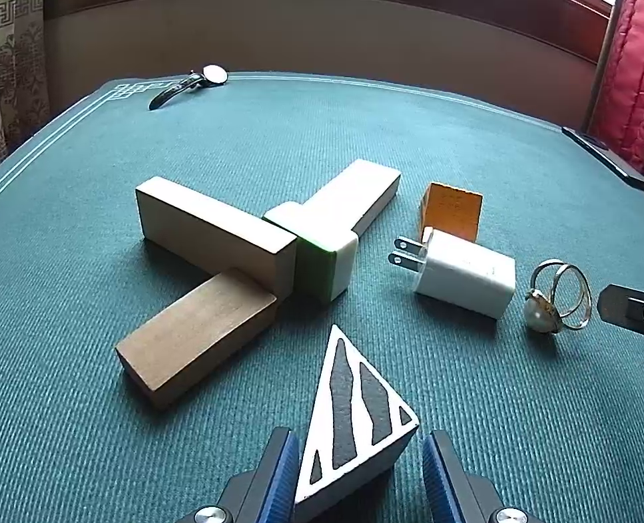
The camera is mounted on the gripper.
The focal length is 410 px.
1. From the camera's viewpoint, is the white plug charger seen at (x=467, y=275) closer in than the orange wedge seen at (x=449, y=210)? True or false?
true
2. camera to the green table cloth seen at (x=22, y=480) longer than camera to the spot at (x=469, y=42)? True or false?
false
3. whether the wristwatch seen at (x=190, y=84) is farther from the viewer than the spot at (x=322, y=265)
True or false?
true
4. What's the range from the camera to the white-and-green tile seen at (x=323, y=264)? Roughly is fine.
16 centimeters
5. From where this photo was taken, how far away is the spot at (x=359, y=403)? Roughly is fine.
11 centimeters
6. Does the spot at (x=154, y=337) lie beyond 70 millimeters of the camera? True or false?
true
